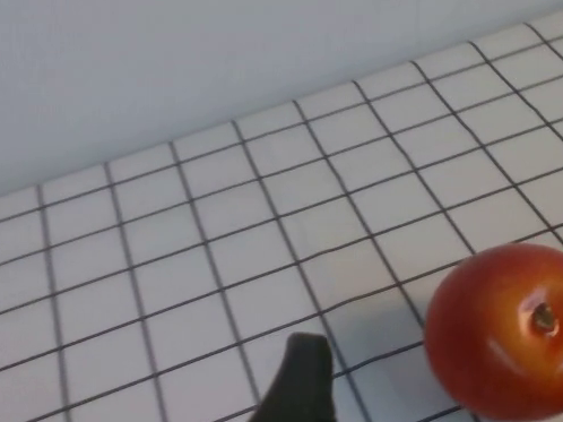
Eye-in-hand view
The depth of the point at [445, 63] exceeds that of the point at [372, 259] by 4.3 in.
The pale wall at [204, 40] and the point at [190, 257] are 5.9 in apart.
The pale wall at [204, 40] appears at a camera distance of 18.5 in.
